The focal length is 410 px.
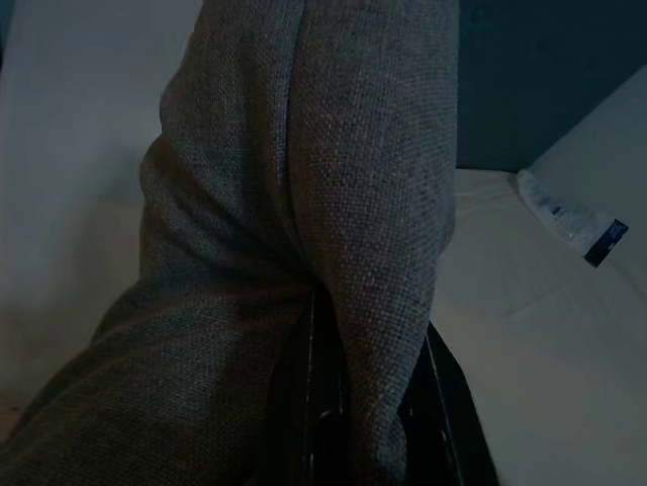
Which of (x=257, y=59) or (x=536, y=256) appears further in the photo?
(x=536, y=256)

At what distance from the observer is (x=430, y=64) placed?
9.1 cm

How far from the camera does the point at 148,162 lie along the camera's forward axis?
0.130 meters

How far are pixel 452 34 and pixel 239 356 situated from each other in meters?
0.095

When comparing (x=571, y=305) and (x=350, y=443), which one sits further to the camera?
(x=571, y=305)

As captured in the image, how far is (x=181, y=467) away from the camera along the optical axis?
0.082 metres

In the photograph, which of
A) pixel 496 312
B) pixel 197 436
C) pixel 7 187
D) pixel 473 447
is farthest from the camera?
pixel 496 312

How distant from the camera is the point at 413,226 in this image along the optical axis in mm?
73

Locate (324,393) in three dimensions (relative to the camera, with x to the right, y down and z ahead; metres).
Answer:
(-0.001, 0.023, 0.063)

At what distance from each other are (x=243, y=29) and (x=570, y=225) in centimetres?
118.8

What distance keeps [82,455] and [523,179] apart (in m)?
1.208

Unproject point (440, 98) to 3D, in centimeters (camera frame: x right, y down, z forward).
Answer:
(2.5, -3.1, 8.9)

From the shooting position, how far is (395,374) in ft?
0.212

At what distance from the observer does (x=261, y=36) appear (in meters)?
0.097

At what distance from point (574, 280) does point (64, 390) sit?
1.039m

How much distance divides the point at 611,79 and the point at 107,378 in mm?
1201

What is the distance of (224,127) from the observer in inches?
4.12

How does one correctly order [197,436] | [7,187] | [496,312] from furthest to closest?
[496,312]
[7,187]
[197,436]

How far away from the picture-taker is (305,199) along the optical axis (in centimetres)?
8.2

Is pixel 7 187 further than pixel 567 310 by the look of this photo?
No

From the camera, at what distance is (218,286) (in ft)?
0.381

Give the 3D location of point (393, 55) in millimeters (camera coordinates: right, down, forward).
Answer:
(14, -40, 87)
